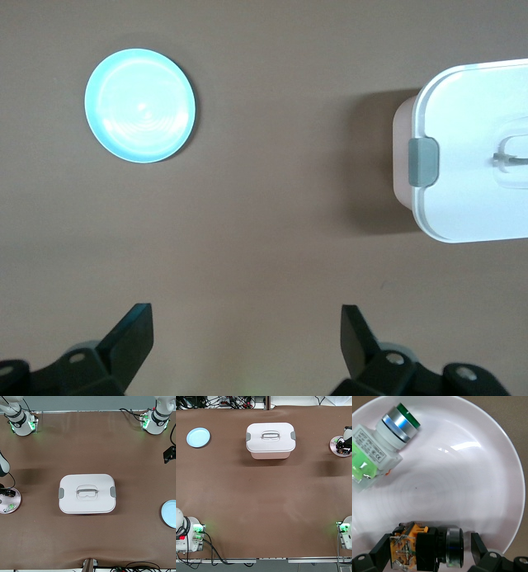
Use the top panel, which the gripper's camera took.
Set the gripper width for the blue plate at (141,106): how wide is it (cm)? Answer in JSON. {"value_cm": 18.8}
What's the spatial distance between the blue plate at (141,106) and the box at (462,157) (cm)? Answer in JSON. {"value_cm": 50.1}
